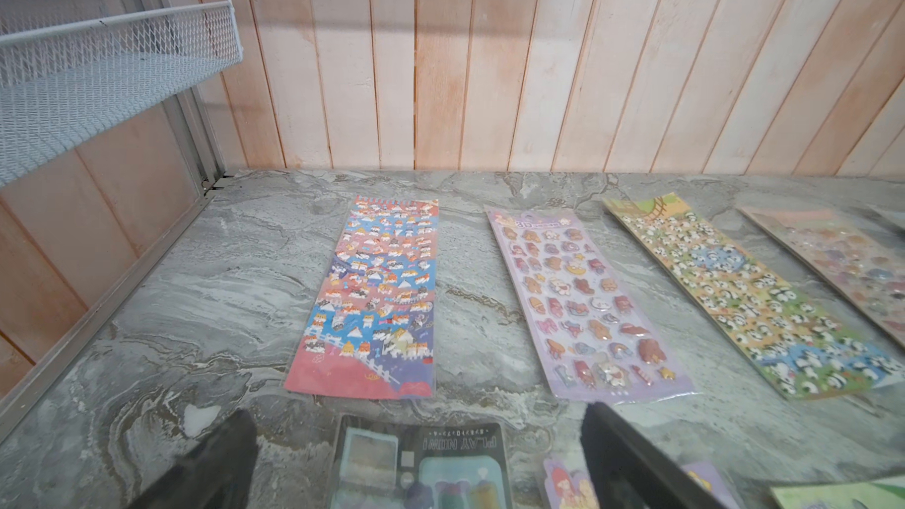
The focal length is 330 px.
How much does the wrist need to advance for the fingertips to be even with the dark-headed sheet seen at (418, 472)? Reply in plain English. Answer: Only counting the approach direction, the dark-headed sheet seen at (418, 472) is forward of the fingertip plane by 1.7 in.
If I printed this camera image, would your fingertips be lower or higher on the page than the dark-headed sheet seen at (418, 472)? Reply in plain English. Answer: The fingertips are higher in the camera image.
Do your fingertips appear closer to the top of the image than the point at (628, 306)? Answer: No.
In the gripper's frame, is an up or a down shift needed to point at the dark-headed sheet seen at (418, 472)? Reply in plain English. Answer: In gripper coordinates, the vertical direction toward the dark-headed sheet seen at (418, 472) is down.
